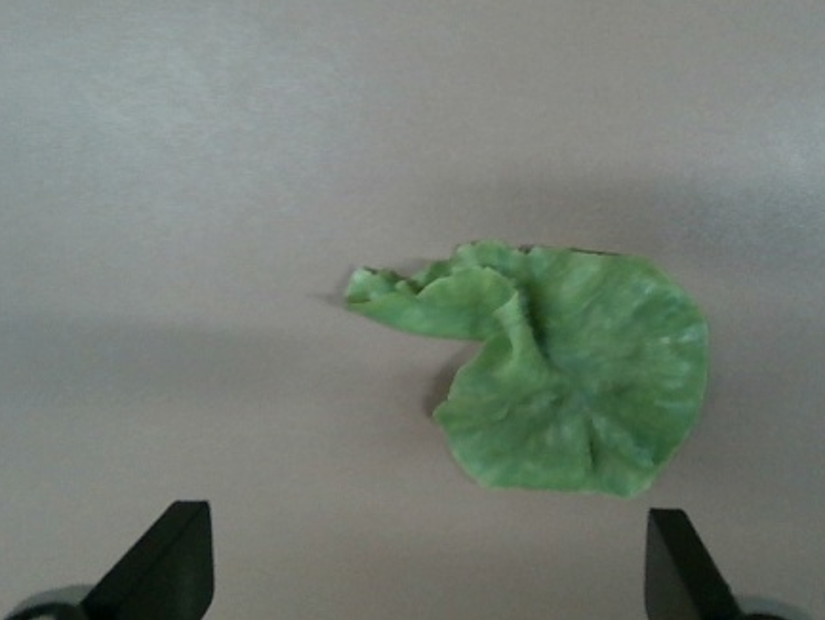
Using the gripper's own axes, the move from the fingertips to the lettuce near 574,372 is 50 mm to the right, 5 mm up and 140 mm forward.
